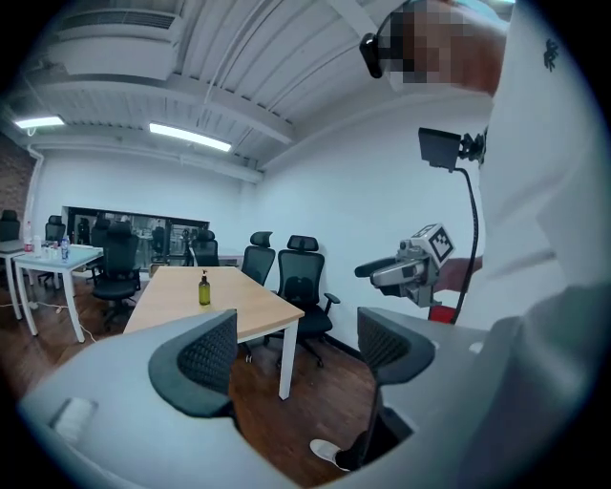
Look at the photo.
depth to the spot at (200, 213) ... 8.2 ft.
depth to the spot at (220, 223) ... 9.2 ft.
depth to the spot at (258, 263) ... 4.5 ft.
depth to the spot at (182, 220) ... 7.6 ft.
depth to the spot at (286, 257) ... 4.8 ft.
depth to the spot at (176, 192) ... 7.0 ft.
